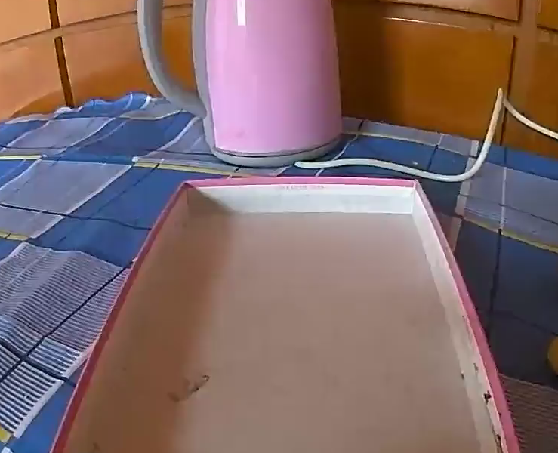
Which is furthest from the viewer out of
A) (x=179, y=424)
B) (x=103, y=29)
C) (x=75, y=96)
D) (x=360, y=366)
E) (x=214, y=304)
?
(x=75, y=96)

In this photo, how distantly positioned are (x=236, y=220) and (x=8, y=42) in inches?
31.96

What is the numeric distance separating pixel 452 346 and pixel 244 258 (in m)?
0.152

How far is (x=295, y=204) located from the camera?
368mm

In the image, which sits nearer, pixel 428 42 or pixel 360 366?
pixel 360 366

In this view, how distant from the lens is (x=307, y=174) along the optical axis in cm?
44.2

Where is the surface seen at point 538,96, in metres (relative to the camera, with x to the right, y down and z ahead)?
(0.306, -0.172, 0.485)

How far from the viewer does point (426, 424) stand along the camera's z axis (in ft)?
0.633

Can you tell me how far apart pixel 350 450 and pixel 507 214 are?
0.280 meters

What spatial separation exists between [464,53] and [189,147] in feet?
1.131

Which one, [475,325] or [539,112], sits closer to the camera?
[475,325]

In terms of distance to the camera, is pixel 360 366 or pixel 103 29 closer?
pixel 360 366

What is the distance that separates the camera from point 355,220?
0.356m

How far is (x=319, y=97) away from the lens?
17.56 inches

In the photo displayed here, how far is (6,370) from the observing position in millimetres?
236

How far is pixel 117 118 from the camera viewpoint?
68.8cm

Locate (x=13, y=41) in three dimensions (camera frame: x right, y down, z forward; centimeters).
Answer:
(-55.1, -41.6, 80.9)

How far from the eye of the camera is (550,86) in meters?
0.473

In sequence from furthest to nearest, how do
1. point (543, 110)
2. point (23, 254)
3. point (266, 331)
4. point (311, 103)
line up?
point (543, 110) > point (311, 103) > point (23, 254) > point (266, 331)

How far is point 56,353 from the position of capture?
0.248 meters

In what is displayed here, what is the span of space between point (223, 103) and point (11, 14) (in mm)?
683

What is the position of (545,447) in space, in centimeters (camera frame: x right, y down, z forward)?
(13.0, 10.1, 17.8)

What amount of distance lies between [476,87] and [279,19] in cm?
26.4
